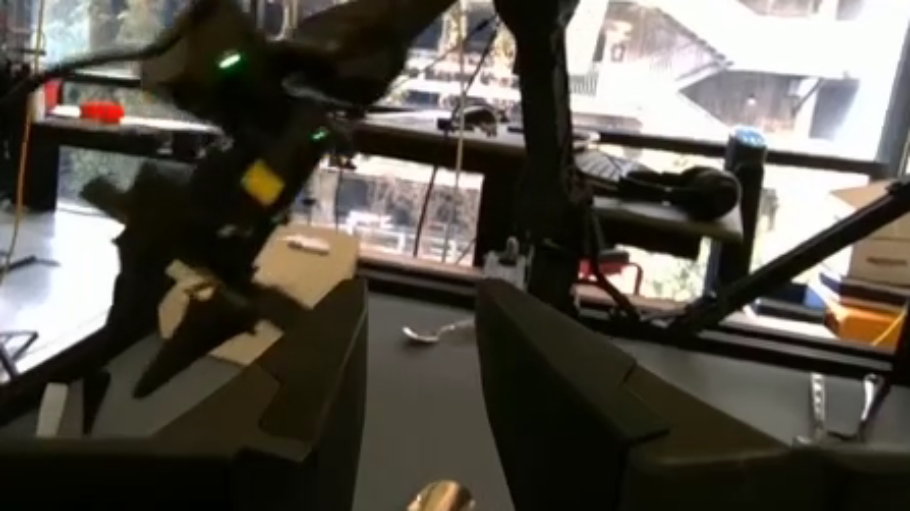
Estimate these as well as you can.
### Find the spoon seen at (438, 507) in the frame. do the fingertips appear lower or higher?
higher

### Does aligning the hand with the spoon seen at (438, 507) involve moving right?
yes

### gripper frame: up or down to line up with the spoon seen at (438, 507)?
down

